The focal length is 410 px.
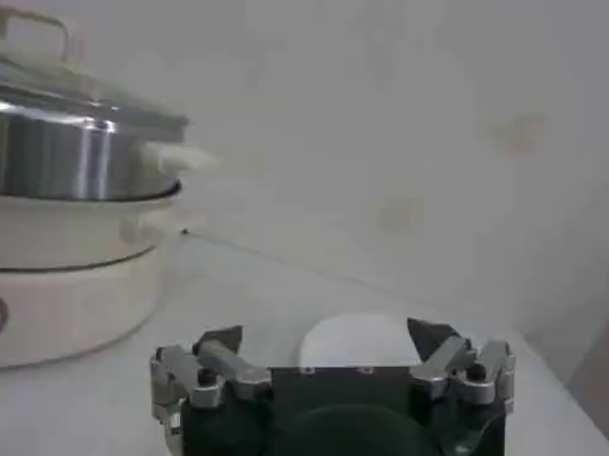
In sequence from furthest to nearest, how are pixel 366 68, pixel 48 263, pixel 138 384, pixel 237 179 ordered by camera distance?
pixel 237 179 → pixel 366 68 → pixel 138 384 → pixel 48 263

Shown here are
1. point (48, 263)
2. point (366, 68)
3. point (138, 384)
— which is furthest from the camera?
point (366, 68)

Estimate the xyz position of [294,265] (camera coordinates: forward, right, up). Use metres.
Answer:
(0.725, -0.018, -0.068)

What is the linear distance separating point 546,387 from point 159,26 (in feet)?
2.638

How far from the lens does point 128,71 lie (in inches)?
28.28

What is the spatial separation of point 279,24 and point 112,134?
0.445m

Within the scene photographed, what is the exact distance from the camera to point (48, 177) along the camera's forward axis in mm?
290

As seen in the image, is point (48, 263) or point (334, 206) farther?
point (334, 206)

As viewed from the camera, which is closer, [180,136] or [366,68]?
[180,136]

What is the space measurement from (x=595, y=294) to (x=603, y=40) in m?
0.397

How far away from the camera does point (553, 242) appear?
65.8 cm

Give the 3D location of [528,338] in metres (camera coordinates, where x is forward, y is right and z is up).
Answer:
(0.697, 0.393, -0.194)

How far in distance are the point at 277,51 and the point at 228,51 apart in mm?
83

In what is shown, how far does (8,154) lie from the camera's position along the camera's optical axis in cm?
27.4

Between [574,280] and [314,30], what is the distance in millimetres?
596

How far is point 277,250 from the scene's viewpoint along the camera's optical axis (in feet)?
2.413

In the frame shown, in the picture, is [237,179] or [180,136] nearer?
[180,136]

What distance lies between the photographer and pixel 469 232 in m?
0.675

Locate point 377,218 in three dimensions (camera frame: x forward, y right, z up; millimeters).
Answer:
(695, 125, 16)

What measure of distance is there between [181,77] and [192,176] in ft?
0.562

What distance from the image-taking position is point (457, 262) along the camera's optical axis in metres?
0.689

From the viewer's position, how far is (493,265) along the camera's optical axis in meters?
0.681

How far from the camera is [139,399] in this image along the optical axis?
1.092ft
